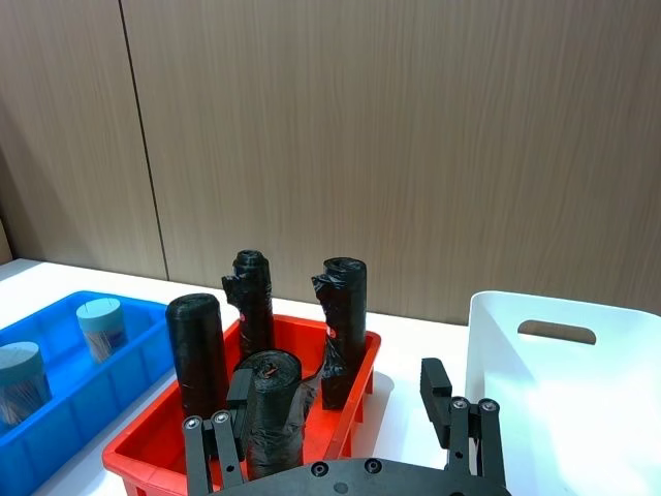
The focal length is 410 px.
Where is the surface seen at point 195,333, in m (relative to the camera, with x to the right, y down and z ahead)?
(-0.112, 0.071, 0.342)

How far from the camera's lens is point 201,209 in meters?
0.690

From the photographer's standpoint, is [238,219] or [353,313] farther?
[238,219]

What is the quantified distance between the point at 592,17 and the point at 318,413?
530 millimetres

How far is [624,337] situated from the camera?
1.429 feet

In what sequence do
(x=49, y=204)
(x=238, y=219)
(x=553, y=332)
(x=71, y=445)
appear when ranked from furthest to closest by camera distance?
(x=49, y=204) → (x=238, y=219) → (x=553, y=332) → (x=71, y=445)

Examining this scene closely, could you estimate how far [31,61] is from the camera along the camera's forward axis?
687 millimetres

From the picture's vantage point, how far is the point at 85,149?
2.358ft

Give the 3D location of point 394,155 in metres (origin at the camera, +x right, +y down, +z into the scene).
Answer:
(0.090, -0.128, 0.561)

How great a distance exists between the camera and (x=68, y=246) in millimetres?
820

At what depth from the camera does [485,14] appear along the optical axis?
47.0 centimetres

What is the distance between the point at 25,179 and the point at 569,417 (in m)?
0.978

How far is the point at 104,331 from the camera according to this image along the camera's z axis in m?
0.490

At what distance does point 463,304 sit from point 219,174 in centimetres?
43.2

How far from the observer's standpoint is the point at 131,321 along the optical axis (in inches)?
21.60

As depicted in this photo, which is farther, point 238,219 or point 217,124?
point 238,219

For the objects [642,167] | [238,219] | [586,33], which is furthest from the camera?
[238,219]

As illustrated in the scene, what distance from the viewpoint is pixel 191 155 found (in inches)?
25.93

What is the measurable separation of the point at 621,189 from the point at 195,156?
60.1 cm

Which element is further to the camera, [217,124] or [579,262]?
[217,124]

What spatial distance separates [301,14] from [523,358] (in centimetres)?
51.5

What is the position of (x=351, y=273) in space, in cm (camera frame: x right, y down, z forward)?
(2.3, 2.5, 41.0)

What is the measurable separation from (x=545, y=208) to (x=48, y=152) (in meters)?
0.842
